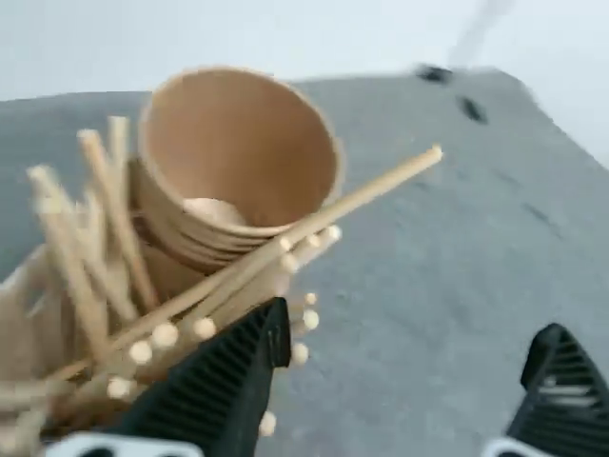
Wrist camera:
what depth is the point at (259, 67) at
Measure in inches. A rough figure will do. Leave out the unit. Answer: 19
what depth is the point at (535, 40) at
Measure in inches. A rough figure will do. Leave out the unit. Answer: 24
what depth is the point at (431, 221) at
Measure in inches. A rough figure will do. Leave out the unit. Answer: 14
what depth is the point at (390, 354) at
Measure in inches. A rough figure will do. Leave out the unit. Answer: 11
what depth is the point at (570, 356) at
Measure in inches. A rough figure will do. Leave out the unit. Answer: 4
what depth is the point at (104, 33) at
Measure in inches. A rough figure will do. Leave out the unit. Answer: 17
